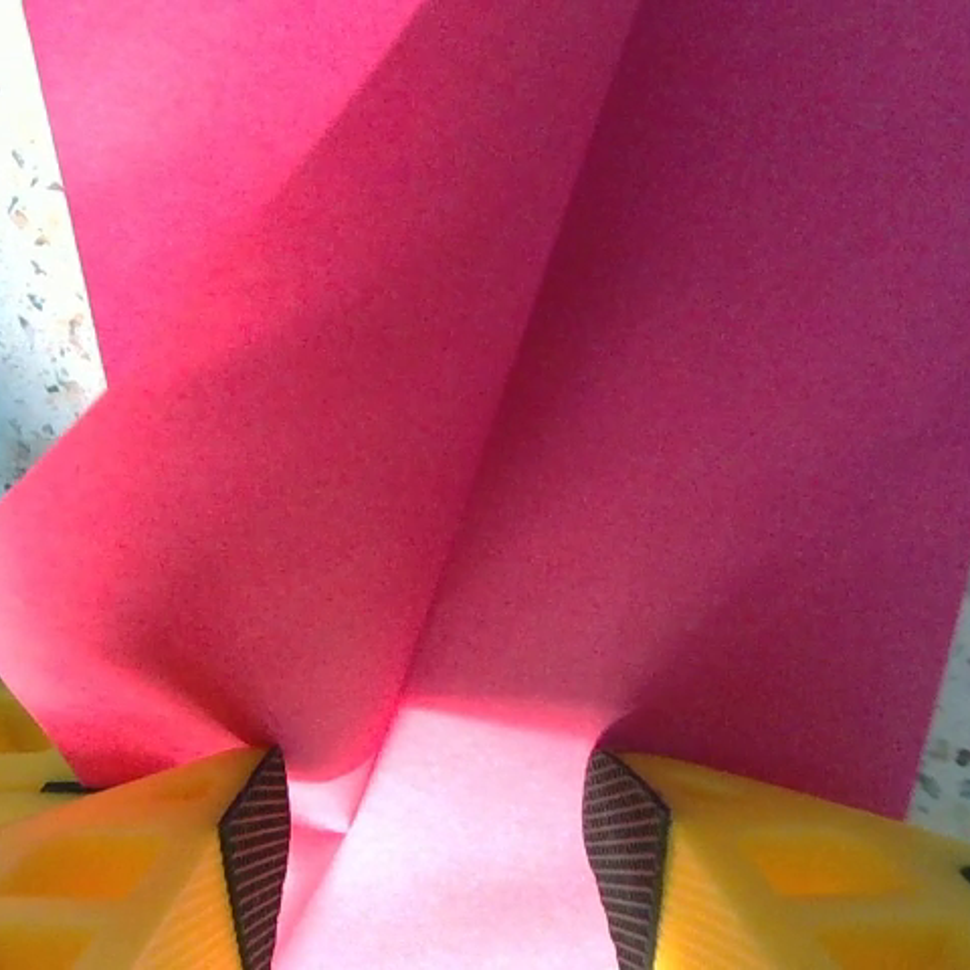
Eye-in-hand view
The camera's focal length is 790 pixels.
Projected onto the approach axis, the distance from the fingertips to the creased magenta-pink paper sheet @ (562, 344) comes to 0.6 cm.
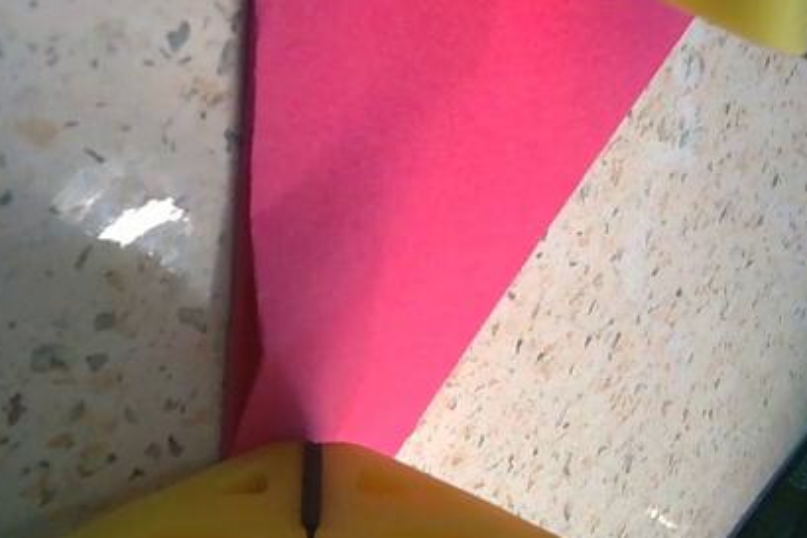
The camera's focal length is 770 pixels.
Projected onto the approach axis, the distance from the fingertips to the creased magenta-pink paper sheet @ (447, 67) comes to 1.8 cm.
